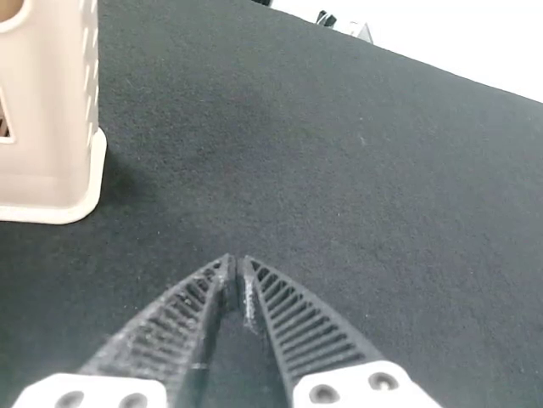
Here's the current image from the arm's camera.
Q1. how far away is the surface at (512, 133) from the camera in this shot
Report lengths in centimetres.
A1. approximately 35.7 centimetres

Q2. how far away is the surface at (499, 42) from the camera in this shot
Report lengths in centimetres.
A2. approximately 79.2 centimetres

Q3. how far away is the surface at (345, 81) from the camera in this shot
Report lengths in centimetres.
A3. approximately 32.5 centimetres

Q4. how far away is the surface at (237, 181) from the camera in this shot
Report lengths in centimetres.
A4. approximately 23.2 centimetres

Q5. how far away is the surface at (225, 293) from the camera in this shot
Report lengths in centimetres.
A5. approximately 12.1 centimetres

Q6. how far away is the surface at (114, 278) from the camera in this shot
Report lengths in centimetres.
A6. approximately 17.9 centimetres

